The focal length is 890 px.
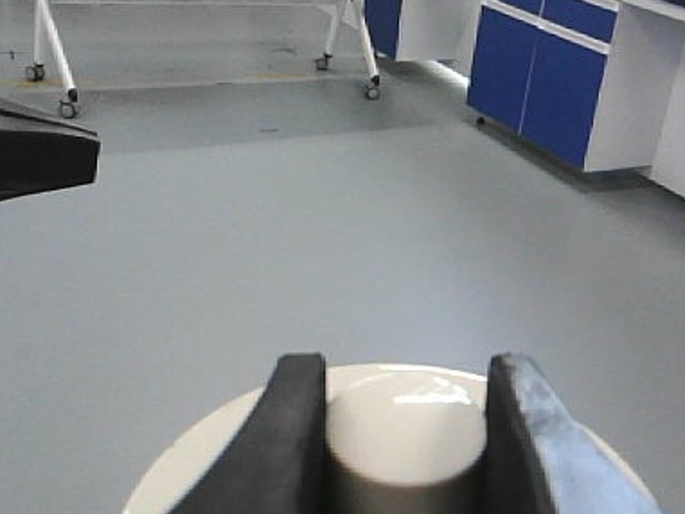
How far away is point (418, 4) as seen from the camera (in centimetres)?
409.0

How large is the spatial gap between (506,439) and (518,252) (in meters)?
2.608

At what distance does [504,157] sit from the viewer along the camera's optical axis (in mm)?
3395

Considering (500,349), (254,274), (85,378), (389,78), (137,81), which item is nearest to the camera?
(85,378)

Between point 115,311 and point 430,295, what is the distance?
2.591 feet

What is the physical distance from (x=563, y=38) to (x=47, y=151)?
2.959 metres

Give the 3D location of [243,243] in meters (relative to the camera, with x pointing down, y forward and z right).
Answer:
(-0.040, 2.550, -0.280)

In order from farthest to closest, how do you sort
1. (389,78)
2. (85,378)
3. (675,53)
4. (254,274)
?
(389,78) → (675,53) → (254,274) → (85,378)

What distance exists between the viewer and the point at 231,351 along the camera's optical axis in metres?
2.055

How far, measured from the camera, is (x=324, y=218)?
2748 millimetres

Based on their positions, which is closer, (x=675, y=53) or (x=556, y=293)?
(x=556, y=293)

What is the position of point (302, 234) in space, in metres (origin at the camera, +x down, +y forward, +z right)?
(-0.067, 2.632, -0.117)

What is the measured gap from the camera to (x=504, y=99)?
3.442 metres

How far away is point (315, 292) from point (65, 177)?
1973 mm

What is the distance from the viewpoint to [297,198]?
287.0 centimetres

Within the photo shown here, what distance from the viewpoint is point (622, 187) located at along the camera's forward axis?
3.219m

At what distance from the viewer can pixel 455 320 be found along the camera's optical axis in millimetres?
2262

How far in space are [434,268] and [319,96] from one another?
1.595 m

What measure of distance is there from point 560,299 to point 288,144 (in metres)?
1.300

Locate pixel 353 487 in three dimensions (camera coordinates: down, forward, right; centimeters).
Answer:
(2.7, 10.6, 0.1)

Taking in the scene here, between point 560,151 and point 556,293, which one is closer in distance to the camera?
point 556,293

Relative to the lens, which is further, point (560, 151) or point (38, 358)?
point (560, 151)

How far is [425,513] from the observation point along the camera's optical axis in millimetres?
108
